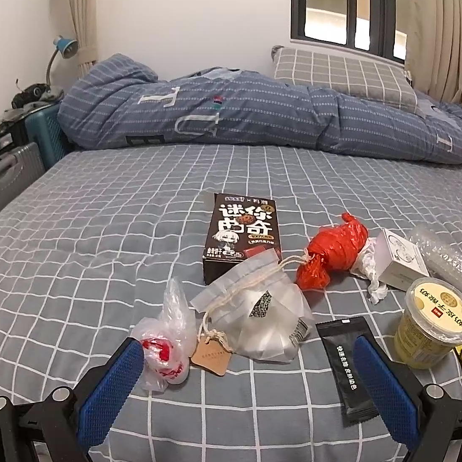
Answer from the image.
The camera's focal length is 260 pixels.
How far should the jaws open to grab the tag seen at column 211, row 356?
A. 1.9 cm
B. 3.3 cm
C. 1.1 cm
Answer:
B. 3.3 cm
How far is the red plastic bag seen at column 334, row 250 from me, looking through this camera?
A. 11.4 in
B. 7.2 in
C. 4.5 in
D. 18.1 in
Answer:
A. 11.4 in
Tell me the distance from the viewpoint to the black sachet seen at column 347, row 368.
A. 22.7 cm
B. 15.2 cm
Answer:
A. 22.7 cm
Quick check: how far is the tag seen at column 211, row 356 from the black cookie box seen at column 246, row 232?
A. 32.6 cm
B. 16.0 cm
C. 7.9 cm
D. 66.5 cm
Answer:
B. 16.0 cm
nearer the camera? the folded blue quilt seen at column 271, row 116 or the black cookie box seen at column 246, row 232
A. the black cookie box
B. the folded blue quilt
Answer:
A. the black cookie box
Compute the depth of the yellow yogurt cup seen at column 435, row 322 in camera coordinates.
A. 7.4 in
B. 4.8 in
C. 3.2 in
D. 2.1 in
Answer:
A. 7.4 in
